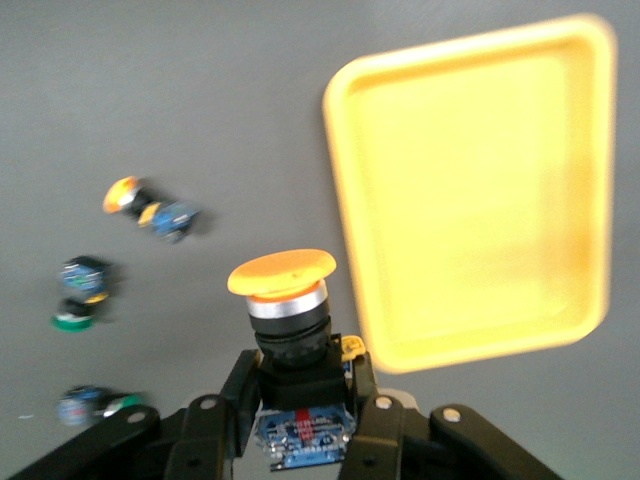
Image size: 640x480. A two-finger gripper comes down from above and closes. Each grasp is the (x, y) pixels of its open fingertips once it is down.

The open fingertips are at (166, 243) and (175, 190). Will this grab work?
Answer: Yes

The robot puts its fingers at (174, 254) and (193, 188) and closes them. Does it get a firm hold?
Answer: Yes

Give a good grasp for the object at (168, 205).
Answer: [[149, 228], [164, 187]]

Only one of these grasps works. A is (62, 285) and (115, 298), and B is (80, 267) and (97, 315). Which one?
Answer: A

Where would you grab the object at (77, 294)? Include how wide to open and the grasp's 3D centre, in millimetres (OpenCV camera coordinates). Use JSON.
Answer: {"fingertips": [[51, 283], [125, 301]], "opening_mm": 83, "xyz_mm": [-265, 58, 435]}

